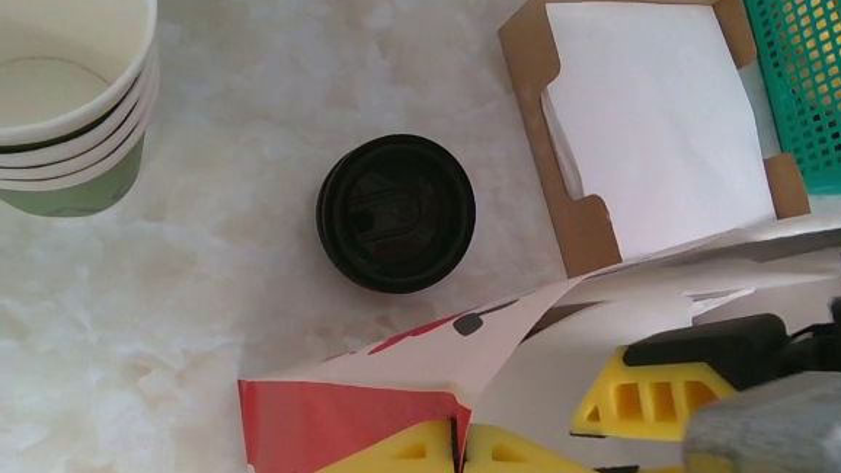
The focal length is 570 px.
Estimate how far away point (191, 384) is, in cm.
29.5
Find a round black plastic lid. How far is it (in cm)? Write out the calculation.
Position in the image: (396, 203)
Edge pixels: (340, 271), (452, 158)
Size in the image = √((452 - 340)² + (271 - 158)²) = 159 px
Real size ≈ 9.1 cm
Depth = focal length · real size / size in the image = 570 · 9.1 / 159 = 32.6 cm
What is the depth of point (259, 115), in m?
0.34
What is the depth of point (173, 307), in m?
0.30
